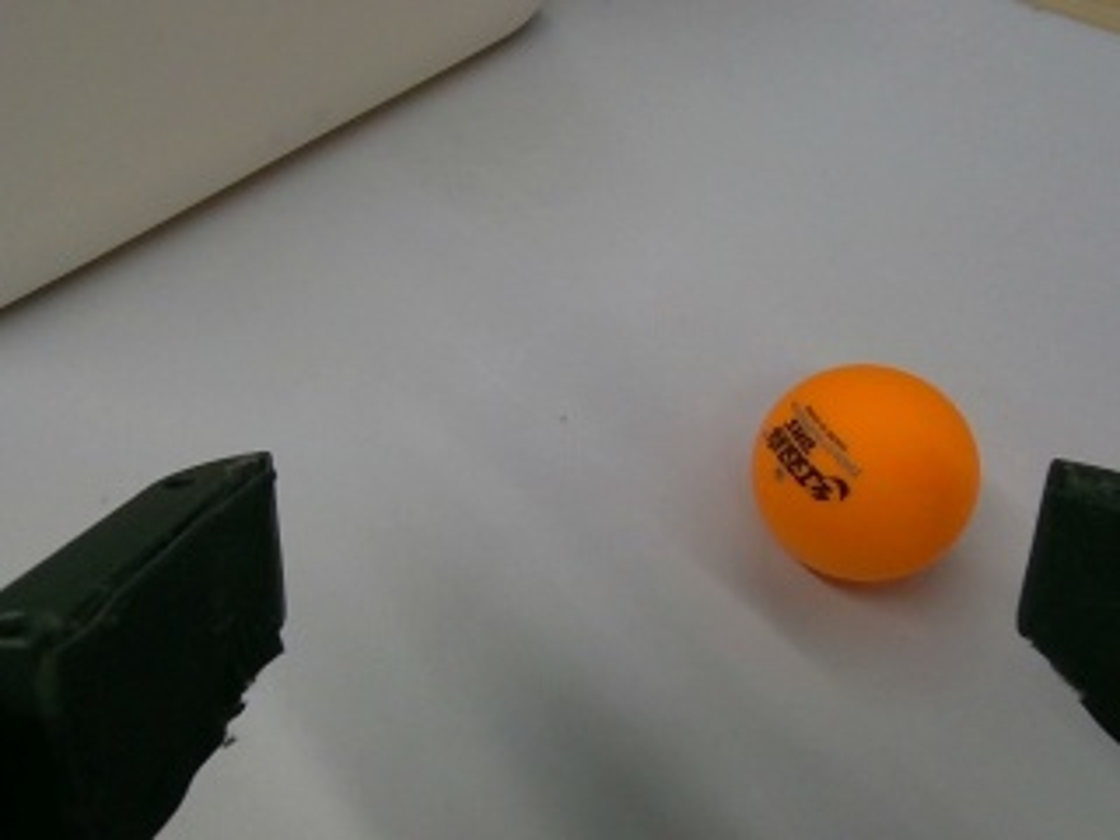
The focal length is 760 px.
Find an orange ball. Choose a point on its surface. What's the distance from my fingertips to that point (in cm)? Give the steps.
Where the fingertips would meet: pixel (632, 464), depth ≈ 11.2 cm
Orange ball: pixel (869, 470), depth ≈ 12.5 cm
Ahead = object depth − fingertip depth = 12.5 − 11.2 = 1.3 cm
Right of the fingertips ≈ 4.0 cm
Down from the fingertips ≈ 0.2 cm
Distance = √(ahead² + right² + down²) = √(1.3² + 4.0² + 0.2²) = 4.2 cm
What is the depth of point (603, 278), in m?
0.201
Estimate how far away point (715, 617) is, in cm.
14.8
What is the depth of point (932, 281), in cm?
19.3
